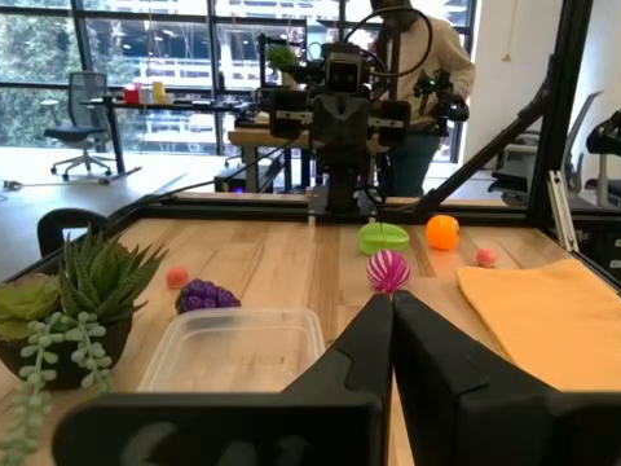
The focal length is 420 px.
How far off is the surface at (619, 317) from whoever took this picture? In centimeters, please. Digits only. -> 42.0
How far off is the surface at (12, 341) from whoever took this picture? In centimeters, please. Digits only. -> 32.5
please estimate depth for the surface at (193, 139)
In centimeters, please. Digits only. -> 453.8
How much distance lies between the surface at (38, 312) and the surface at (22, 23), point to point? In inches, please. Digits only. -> 199.7
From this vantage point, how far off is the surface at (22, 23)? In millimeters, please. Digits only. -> 4240
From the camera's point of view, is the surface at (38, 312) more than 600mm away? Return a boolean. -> False
